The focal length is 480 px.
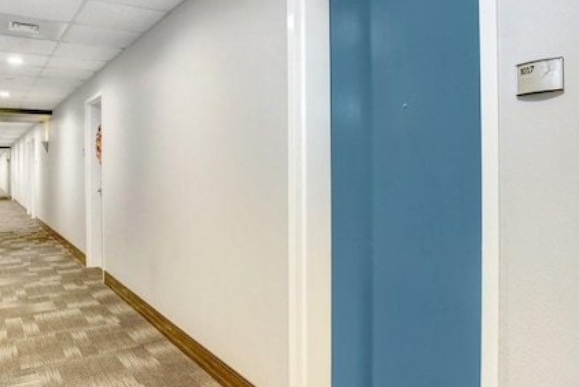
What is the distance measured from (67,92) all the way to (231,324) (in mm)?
5594

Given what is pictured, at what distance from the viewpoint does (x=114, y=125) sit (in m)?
4.89

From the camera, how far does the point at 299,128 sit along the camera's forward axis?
2.13m

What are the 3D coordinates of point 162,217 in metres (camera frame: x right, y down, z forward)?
(-0.99, 0.18, 3.73)

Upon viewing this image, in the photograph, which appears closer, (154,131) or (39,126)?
(154,131)

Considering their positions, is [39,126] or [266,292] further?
[39,126]

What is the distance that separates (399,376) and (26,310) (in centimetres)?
360

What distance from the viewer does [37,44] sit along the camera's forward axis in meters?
4.34

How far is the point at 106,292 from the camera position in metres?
4.91

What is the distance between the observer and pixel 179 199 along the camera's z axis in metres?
3.41

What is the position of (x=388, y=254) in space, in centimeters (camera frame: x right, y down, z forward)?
(40, 25, 197)

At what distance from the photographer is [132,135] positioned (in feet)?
14.4

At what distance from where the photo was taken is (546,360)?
1257 millimetres

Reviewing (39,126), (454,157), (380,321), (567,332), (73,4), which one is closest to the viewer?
(567,332)

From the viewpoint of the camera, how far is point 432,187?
1744 millimetres

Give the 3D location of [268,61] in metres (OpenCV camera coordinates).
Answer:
(-0.11, -0.67, 2.37)

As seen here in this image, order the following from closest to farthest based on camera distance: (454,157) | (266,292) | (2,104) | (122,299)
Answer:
(454,157)
(266,292)
(122,299)
(2,104)

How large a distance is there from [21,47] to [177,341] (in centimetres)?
316

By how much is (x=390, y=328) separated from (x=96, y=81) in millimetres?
4970

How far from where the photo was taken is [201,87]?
10.1 feet

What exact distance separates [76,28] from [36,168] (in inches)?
326

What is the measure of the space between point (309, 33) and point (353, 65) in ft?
0.81

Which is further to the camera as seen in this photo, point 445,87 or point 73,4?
point 73,4
